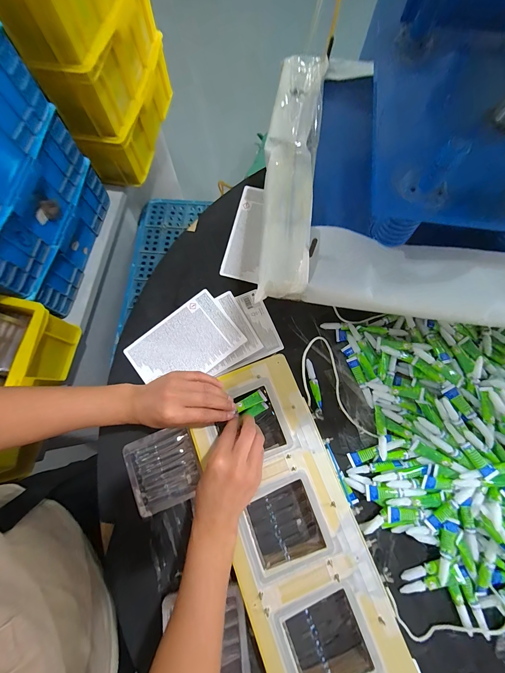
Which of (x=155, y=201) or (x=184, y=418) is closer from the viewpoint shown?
(x=184, y=418)

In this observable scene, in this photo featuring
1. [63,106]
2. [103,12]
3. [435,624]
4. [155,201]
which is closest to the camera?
[435,624]

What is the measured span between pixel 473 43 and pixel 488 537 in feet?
2.10

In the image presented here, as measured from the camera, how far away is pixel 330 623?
0.35 metres

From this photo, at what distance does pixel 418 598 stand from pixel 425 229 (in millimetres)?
494

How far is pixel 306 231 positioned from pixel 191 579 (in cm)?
41.0

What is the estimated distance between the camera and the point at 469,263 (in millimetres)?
332

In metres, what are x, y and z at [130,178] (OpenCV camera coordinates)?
(-0.329, -0.426, 0.751)

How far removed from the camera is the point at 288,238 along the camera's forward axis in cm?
35.4

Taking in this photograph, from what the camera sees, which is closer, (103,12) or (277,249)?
(277,249)

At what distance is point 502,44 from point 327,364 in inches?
18.20

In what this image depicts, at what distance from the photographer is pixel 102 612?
35.7cm

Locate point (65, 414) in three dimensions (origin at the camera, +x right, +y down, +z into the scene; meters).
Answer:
(-0.225, 0.093, 0.335)

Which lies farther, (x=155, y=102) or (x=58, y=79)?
(x=155, y=102)

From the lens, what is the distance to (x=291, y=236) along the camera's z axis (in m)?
0.35

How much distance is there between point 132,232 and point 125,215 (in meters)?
0.06

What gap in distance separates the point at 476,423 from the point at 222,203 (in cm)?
54.2

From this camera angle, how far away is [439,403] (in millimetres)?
408

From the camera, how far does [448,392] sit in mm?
408

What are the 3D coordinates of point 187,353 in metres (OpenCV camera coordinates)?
(-0.105, 0.027, 0.447)

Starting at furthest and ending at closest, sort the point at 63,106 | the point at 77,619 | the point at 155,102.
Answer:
1. the point at 155,102
2. the point at 63,106
3. the point at 77,619

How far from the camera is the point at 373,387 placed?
0.42 meters

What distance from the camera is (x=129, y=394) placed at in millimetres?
376
